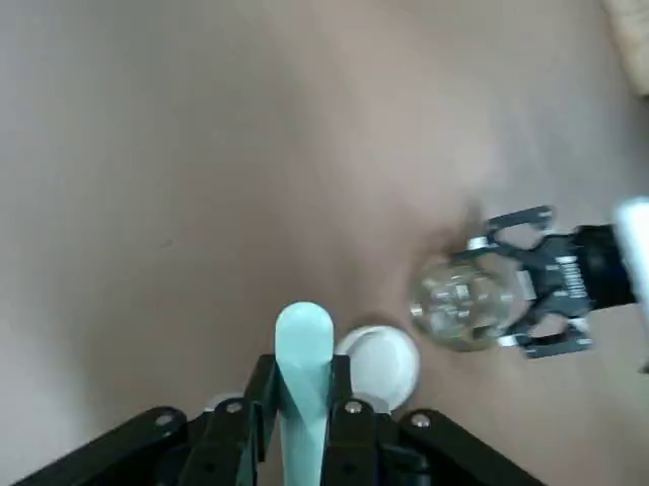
With the green spoon near (x=303, y=375) set to zero depth, point (x=561, y=238) sits at 23.6 cm.
The scene depth at point (x=199, y=170) is 33.8 cm.
Looking through the camera, point (x=189, y=198) is about 33.5 cm away.
Of point (x=423, y=269) and point (x=167, y=313), the one farther from the camera is point (x=423, y=269).
In this photo, of point (x=113, y=28) and point (x=569, y=220), the one closer to the camera is point (x=113, y=28).
